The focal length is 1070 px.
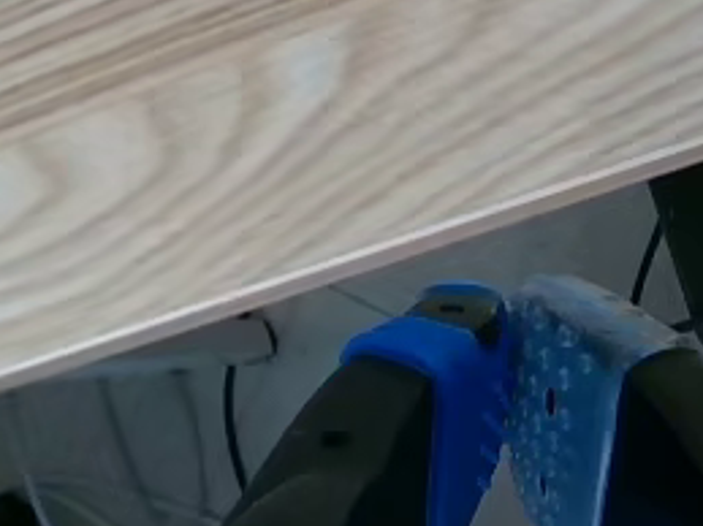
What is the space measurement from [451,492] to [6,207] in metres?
0.094

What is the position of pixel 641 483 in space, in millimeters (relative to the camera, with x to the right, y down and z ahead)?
(26, 20, 95)

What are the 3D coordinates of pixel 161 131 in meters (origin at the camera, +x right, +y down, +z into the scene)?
(-0.029, -0.020, 0.166)

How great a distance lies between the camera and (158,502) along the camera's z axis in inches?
40.15

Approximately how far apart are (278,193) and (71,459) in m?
0.950

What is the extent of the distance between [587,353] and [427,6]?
0.069m

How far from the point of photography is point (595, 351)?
0.104 m

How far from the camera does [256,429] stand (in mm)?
995

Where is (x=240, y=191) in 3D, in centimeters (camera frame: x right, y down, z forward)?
(-1.6, -1.1, 16.1)

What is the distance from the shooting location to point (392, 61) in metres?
0.155

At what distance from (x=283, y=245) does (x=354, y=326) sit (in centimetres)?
81.5

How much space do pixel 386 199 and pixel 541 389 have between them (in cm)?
4.7

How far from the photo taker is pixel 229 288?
16.1 centimetres

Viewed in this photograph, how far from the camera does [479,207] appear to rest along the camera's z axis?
0.494 ft

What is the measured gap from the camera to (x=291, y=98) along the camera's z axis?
0.524 feet

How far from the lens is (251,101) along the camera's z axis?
16.2 cm

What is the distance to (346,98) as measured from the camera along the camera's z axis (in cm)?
15.7
